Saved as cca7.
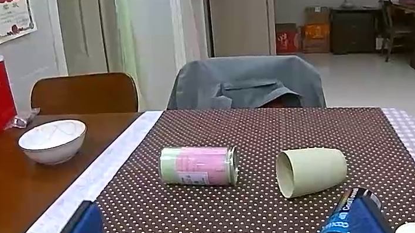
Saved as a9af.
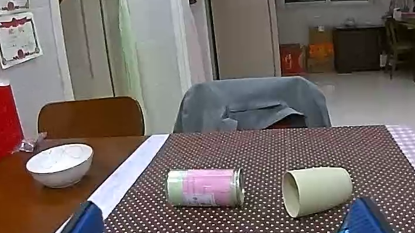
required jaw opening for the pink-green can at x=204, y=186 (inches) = 2.6
